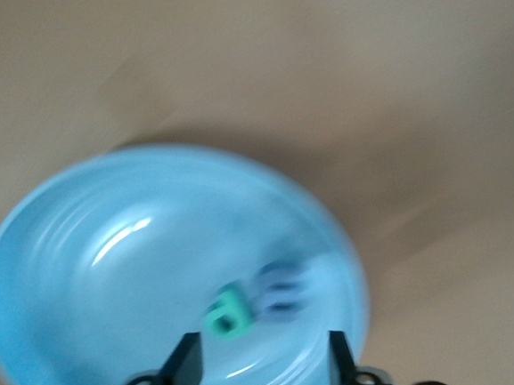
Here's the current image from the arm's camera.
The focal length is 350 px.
For alignment with the blue plate at column 106, row 267, what lateral step should the arm take?
A. right 89 millimeters
B. left 89 millimeters
B. left 89 millimeters

After a 10 millimeters push forward along its pointing axis, is the end effector still shy of the blue plate at column 106, row 267?
A. No
B. Yes
B. Yes

Per the end effector's camera, does it need to go up or down to point at the blue plate at column 106, row 267?
A. down
B. up
B. up

